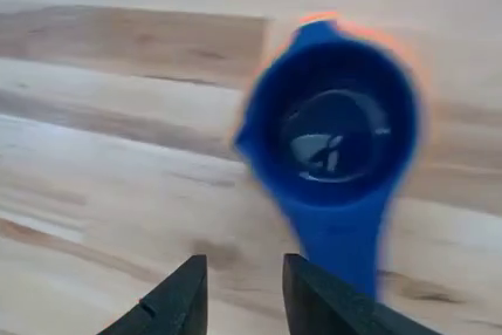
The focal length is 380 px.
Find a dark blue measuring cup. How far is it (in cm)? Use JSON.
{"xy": [335, 122], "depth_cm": 20.7}
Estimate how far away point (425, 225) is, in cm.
21.1
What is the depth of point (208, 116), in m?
0.248
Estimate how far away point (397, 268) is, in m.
0.219
